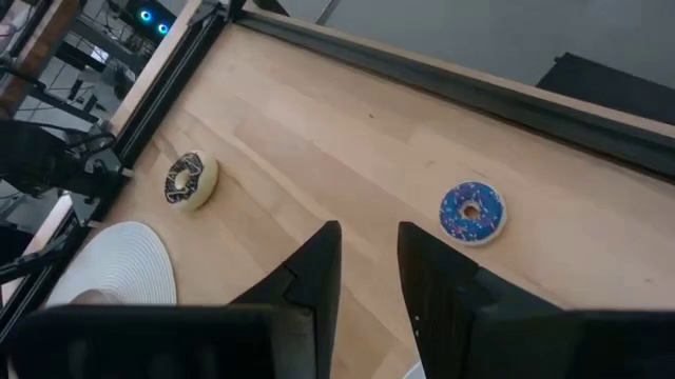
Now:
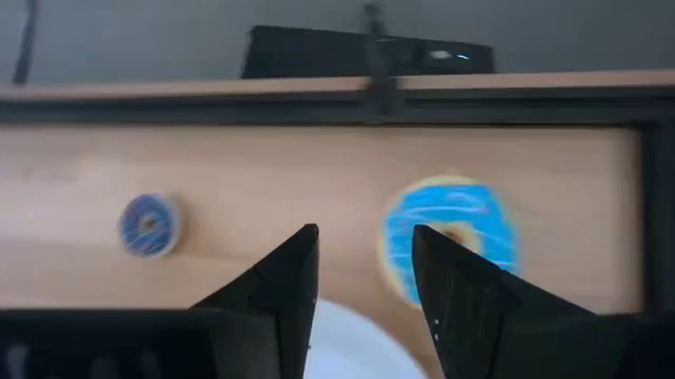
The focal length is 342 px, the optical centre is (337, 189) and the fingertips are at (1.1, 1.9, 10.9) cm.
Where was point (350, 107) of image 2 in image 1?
out of view
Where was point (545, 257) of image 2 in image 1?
out of view
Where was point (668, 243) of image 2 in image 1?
out of view
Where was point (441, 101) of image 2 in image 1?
out of view
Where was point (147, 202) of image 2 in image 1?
[477, 191]
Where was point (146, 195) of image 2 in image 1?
[478, 184]
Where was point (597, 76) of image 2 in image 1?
out of view
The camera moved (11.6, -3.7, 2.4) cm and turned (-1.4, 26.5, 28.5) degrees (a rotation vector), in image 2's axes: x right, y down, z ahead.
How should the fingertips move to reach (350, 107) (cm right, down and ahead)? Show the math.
Match in image 1: out of view, so can't triangulate
Depth: about 22.9 cm
Right of the camera = (x - centre x) * depth / focal length = (350 - 337) * 22.9 / 342 = 0.9 cm
Down from the camera = (y - centre y) * depth / focal length = (107 - 189) * 22.9 / 342 = -5.5 cm
From the fingertips = (right, down, depth) - fingertips = (0.9, -5.5, 22.9) - (1.1, 1.9, 10.9) = (-0.2, -7.4, 12.0) cm
Between the fingers? no
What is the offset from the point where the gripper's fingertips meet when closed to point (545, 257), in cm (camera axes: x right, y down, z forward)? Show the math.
Match in image 1: out of view, so can't triangulate
Depth: about 20.4 cm
Right of the camera: about 12.6 cm
Down from the camera: about 4.1 cm
From the fingertips = (right, down, depth) - fingertips = (12.6, 4.1, 20.4) - (1.1, 1.9, 10.9) = (11.5, 2.2, 9.5) cm
Between the fingers? no
